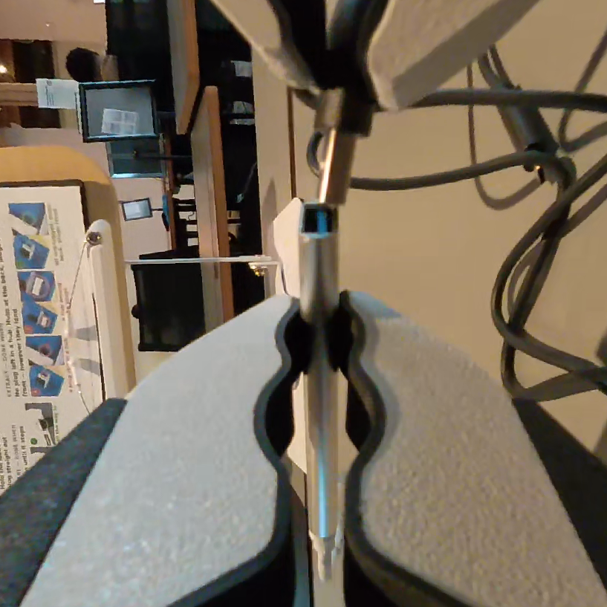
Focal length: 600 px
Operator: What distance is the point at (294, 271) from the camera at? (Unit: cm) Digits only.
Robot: 50.0
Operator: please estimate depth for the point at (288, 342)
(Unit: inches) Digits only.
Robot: 4.5
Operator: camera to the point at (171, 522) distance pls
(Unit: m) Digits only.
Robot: 0.072
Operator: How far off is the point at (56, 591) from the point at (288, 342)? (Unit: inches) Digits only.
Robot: 2.4
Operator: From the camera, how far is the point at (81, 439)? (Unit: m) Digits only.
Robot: 0.086
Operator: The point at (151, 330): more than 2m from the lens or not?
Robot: yes
